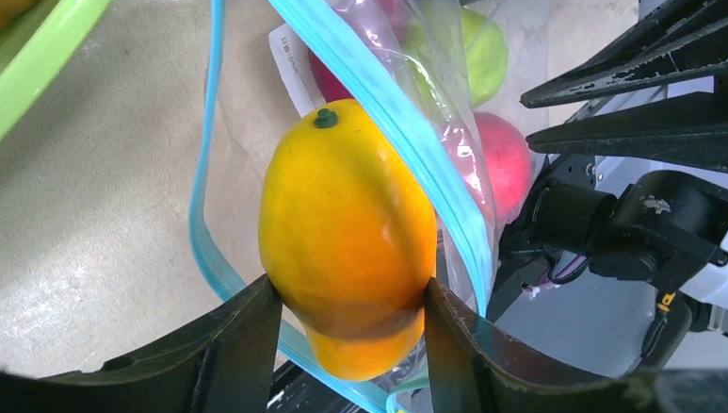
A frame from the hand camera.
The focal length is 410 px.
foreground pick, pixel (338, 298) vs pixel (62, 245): pixel (338, 298)
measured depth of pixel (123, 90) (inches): 7.4
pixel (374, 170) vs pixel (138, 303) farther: pixel (138, 303)
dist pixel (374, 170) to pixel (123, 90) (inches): 5.6
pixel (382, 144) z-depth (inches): 4.5
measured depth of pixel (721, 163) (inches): 5.1
